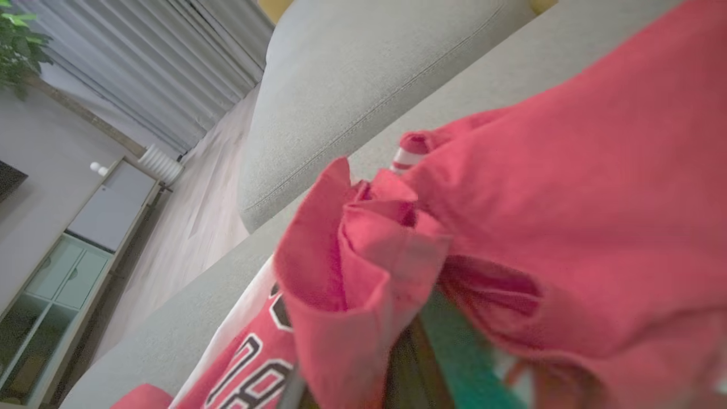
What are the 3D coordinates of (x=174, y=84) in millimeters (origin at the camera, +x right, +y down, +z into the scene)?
(-2056, -1554, 2969)

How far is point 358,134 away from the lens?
39.9 centimetres

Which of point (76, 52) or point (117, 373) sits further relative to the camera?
point (76, 52)

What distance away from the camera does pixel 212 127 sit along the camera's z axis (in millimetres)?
3322

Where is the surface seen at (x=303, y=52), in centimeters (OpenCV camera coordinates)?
(-14.7, -42.6, 67.5)

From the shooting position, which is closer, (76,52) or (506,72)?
(506,72)

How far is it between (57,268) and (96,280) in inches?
8.41

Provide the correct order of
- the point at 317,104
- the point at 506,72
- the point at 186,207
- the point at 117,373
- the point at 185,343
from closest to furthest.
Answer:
the point at 506,72 < the point at 185,343 < the point at 117,373 < the point at 317,104 < the point at 186,207

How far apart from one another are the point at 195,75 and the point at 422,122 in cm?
364.3

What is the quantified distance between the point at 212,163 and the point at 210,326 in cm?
240.2

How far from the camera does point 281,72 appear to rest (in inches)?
27.44

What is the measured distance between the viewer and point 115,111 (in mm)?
2961

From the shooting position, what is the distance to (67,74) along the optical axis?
104.41 inches

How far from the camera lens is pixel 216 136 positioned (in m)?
2.861

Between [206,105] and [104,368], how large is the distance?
3.526m

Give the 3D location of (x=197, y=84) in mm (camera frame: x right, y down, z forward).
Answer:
(-1824, -1565, 3018)

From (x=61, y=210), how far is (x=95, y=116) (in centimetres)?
99.6

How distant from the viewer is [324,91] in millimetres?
453

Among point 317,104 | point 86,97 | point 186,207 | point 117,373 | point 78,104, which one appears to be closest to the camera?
point 117,373

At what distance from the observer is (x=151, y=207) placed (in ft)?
9.304

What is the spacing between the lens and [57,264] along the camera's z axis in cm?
160.4

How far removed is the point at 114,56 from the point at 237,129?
1699 mm
